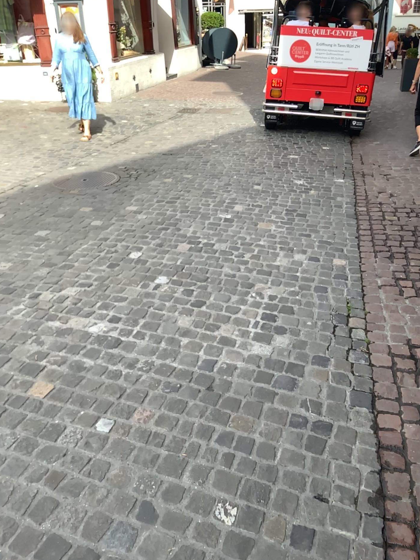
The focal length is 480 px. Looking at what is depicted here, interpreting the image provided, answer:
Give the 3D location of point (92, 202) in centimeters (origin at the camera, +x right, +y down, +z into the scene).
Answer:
(-109, -73, 448)

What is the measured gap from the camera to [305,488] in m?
1.74

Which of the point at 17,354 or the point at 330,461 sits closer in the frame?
the point at 330,461

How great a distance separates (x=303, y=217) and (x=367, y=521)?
112 inches

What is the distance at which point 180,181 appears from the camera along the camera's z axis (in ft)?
16.1

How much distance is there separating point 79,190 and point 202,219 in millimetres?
1508

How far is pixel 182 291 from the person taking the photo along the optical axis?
298 cm

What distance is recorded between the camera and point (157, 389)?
7.22 ft

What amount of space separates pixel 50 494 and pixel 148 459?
367 mm

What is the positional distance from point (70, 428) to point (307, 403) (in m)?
1.02

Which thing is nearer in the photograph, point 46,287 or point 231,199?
point 46,287

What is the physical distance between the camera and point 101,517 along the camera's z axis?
1.63 meters

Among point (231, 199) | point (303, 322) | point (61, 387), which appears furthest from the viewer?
point (231, 199)

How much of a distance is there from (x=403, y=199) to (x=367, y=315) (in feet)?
7.03

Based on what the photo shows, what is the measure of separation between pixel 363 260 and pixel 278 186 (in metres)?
1.65

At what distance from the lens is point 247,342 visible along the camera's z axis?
2.53 meters

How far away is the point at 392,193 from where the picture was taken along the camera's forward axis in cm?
465

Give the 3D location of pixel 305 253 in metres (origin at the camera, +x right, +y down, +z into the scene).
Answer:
(0.70, -0.20, 3.52)

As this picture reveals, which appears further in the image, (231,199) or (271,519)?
(231,199)

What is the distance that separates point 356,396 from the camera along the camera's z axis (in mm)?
2179

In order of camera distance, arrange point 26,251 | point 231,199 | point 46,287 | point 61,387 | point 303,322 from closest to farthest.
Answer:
1. point 61,387
2. point 303,322
3. point 46,287
4. point 26,251
5. point 231,199

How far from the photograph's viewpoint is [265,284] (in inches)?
121

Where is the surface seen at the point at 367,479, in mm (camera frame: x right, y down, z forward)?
(586, 738, 1781)
